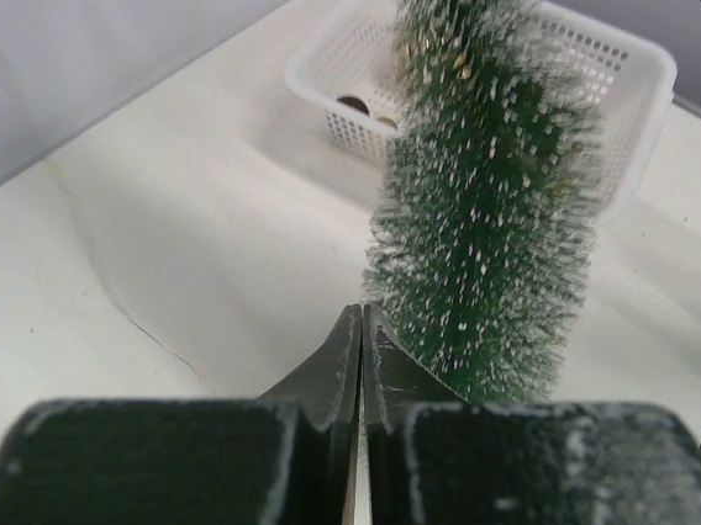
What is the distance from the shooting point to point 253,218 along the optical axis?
1.712 feet

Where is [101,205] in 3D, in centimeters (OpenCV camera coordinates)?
(-27.0, -6.3, 53.1)

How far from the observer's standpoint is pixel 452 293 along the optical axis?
0.694 feet

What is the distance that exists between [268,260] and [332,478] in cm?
45.4

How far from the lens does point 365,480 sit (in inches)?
4.38

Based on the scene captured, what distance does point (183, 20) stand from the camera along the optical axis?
0.605 m

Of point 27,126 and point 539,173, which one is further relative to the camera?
point 27,126

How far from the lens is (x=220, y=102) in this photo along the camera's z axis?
601 millimetres

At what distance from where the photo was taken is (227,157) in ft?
1.840

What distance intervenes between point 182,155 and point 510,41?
1.564ft

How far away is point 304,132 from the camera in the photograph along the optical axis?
57.7 centimetres

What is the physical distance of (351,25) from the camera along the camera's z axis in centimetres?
54.0

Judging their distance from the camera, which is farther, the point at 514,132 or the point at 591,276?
the point at 591,276

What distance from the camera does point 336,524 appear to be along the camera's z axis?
6.5 centimetres

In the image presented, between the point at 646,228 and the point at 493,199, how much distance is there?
0.429 metres

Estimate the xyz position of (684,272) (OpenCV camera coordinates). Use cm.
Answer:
(35.3, 1.1, 49.3)

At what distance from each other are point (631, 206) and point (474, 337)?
417 mm

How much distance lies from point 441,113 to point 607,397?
0.376 m

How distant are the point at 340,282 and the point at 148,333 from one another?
0.188 metres

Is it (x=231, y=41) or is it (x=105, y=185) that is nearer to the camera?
(x=105, y=185)

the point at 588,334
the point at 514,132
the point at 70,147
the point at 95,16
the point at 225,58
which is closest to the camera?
the point at 514,132

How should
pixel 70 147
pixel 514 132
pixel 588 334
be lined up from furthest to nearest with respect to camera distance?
pixel 70 147
pixel 588 334
pixel 514 132

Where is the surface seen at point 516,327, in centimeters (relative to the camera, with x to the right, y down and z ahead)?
(7.6, 3.0, 21.8)
